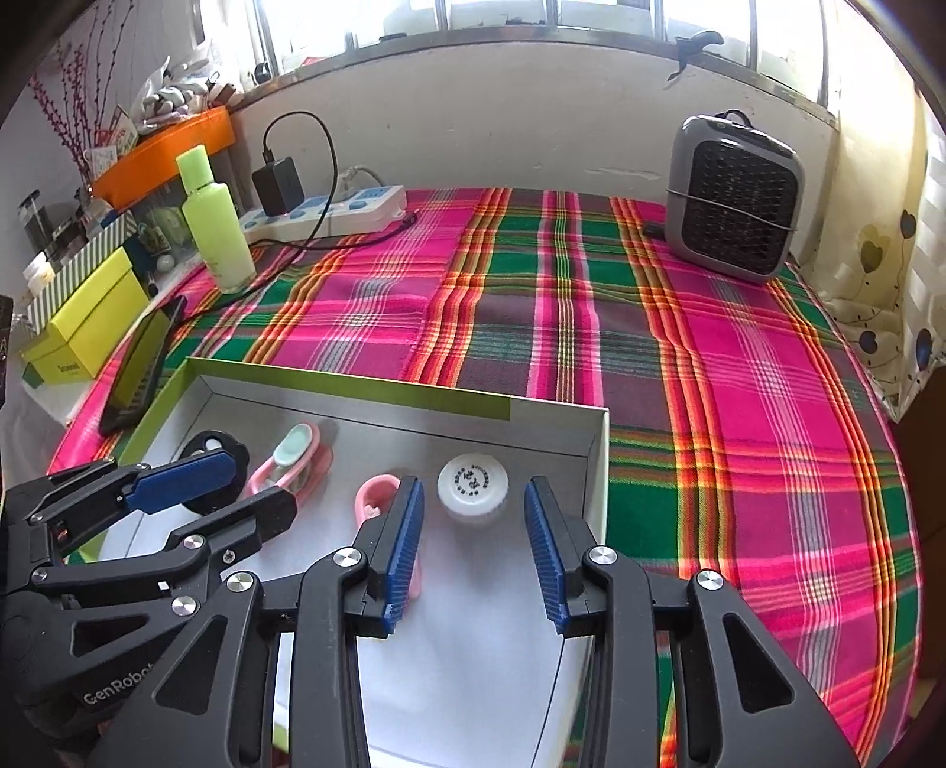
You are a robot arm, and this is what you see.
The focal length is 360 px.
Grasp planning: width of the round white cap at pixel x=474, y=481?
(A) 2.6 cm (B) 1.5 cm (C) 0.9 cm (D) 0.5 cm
A
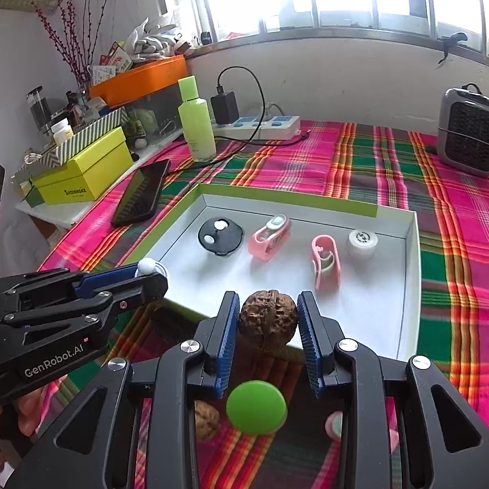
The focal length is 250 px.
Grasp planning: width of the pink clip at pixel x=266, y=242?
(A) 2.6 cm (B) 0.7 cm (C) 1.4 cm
A
